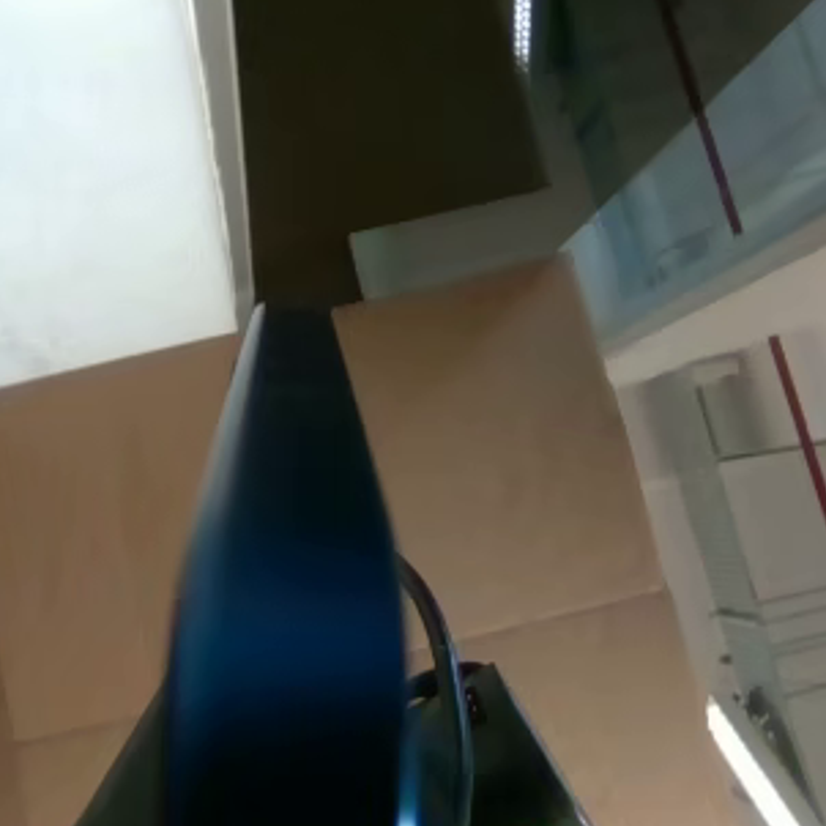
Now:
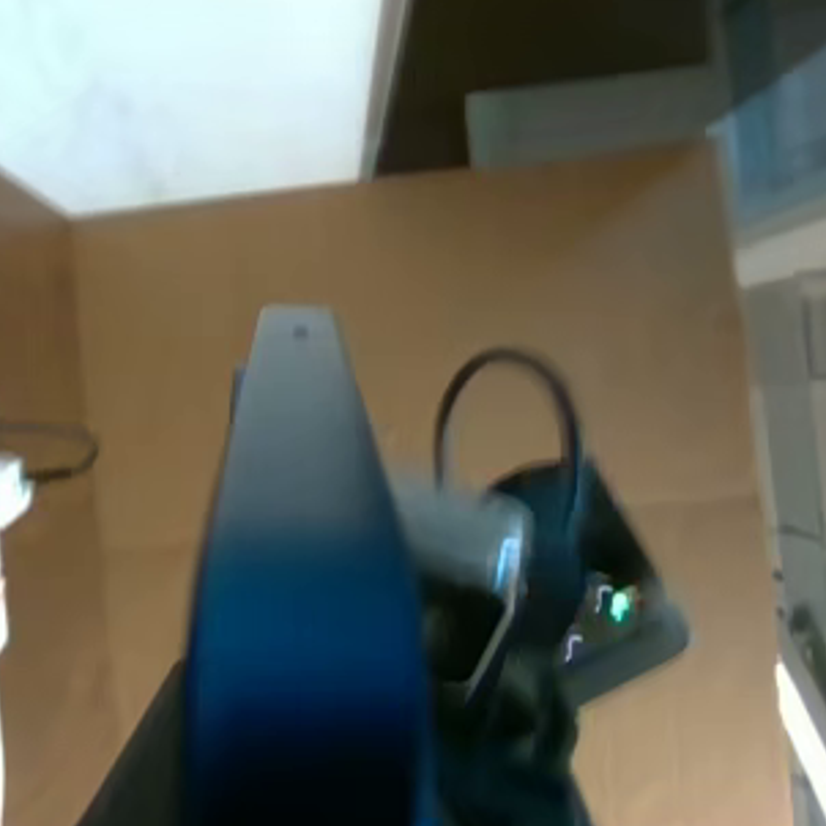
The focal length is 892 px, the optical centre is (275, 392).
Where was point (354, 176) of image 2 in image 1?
[232, 327]
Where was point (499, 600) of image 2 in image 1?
hidden
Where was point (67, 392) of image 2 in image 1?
out of view
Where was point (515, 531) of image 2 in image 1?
hidden
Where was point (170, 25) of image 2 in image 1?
[8, 212]
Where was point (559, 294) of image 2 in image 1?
[446, 417]
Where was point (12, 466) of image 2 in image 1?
out of view
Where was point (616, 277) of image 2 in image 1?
[498, 395]
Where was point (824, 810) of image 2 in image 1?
out of view
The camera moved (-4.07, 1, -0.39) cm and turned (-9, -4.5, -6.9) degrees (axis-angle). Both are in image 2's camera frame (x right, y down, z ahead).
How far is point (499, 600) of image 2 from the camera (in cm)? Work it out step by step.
In image 1: hidden, so can't triangulate
Depth ≈ 19.3 cm
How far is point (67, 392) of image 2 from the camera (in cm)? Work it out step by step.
In image 1: out of view, so can't triangulate
Depth ≈ 100.1 cm
